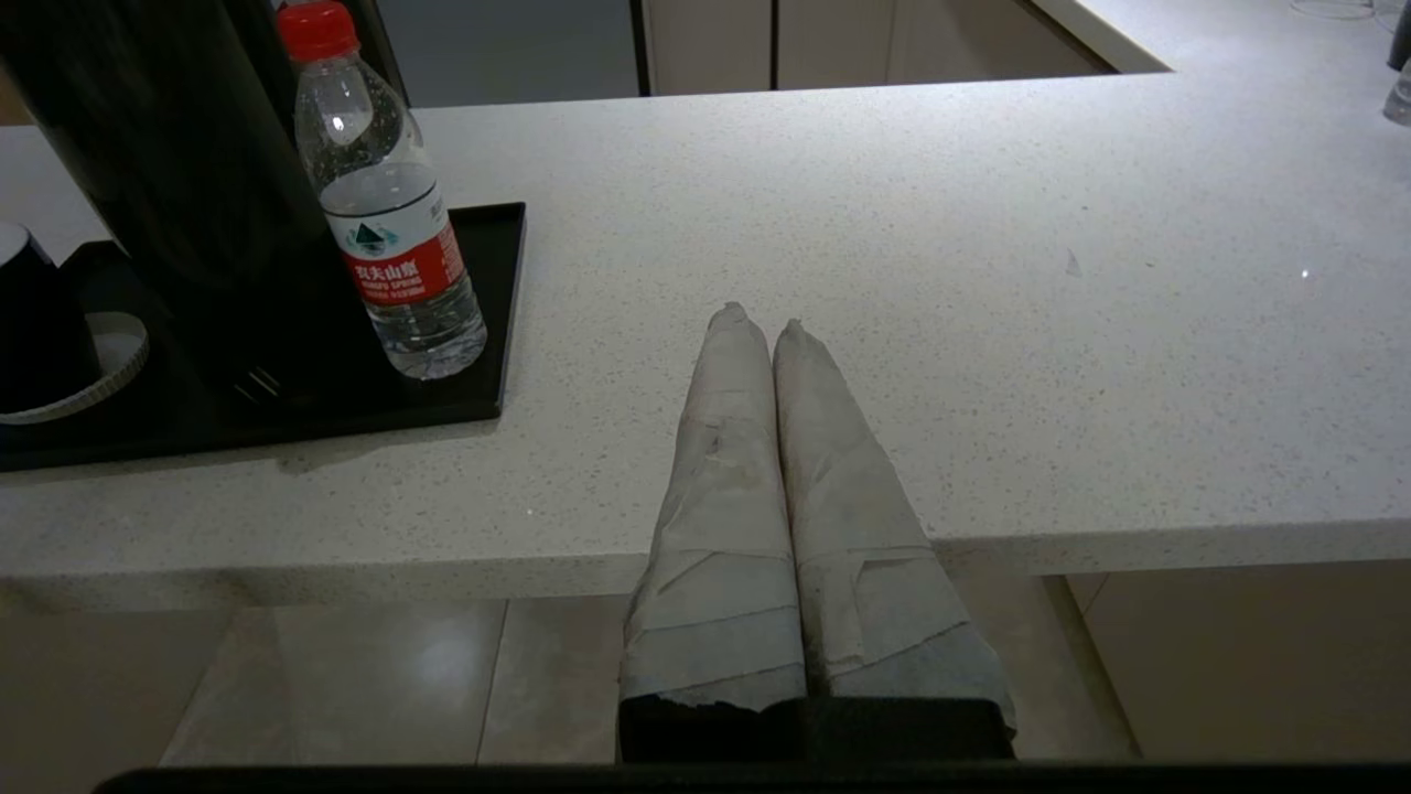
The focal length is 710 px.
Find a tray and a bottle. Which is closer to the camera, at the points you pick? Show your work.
Tray: at (163, 417), depth ≈ 42.8 cm
Bottle: at (365, 158), depth ≈ 35.3 cm
Compare the depths: 35.3 < 42.8
Closer: bottle
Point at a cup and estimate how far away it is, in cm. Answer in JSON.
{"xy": [51, 371], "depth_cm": 41.9}
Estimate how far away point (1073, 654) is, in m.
1.057
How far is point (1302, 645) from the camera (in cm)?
72.1
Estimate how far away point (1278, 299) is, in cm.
47.1
